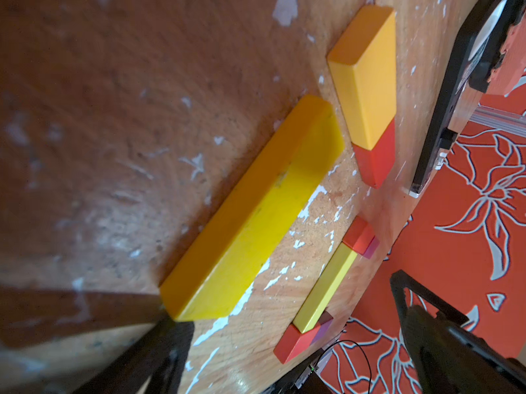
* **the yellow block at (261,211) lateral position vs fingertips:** left by 1.3 centimetres
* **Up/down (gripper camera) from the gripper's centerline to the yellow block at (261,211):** up
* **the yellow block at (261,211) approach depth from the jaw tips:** 0.8 centimetres
